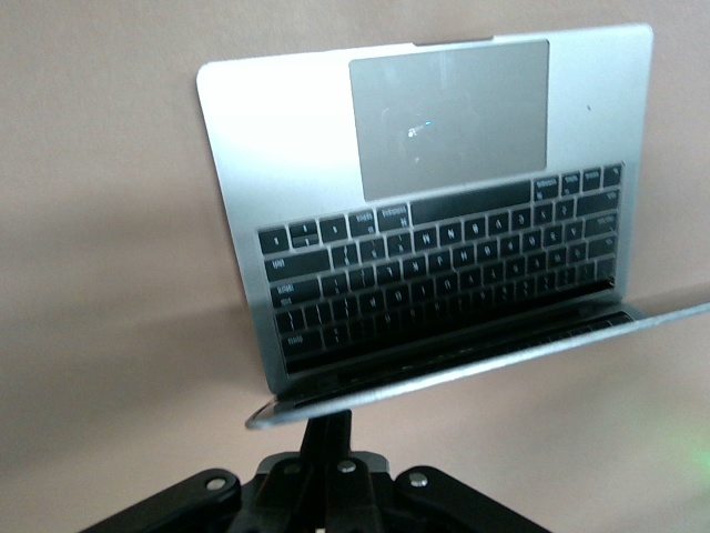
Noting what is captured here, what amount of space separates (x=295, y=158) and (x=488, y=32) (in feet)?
0.477

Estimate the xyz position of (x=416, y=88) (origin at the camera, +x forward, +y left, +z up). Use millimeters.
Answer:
(260, -35, 111)

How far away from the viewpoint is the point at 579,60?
285 millimetres

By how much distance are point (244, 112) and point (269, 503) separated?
20.3 cm

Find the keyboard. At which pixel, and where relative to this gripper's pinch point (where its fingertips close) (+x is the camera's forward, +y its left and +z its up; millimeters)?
(444, 267), offset (139, -71, 65)

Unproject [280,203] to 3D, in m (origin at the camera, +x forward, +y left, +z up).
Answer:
(0.258, 0.047, 0.041)

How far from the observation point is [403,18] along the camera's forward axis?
0.824 feet

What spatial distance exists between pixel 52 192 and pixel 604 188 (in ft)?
1.189

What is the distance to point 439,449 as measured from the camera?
14.49 inches

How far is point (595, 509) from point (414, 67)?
0.484 meters

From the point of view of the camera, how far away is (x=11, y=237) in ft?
0.759

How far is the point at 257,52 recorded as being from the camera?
0.774 ft

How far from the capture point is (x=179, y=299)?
0.874 ft

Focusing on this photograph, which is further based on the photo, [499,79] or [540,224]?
[540,224]

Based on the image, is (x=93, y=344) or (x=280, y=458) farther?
(x=93, y=344)

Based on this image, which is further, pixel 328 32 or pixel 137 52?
pixel 328 32

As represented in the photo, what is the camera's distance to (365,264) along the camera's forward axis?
286mm

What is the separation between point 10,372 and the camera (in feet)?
0.829
